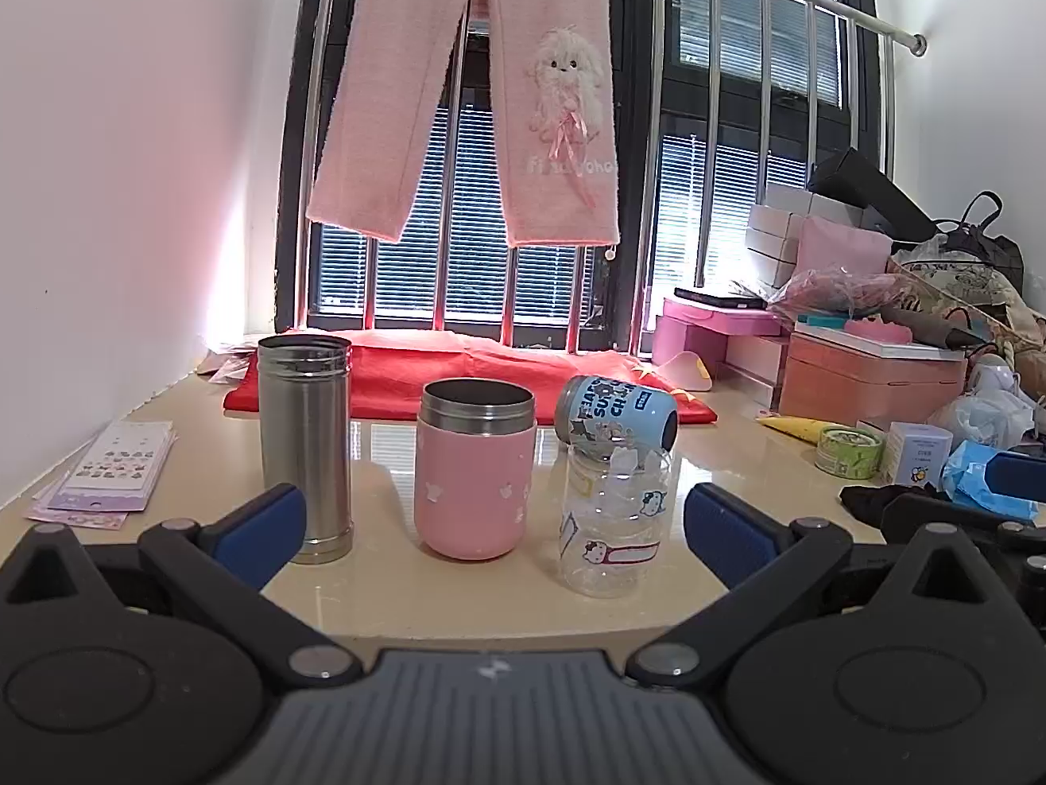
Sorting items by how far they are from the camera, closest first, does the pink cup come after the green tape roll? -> no
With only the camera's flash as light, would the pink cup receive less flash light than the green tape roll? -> no
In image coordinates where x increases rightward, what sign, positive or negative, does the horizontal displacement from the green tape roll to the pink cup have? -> negative
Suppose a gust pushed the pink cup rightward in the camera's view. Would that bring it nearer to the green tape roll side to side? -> yes
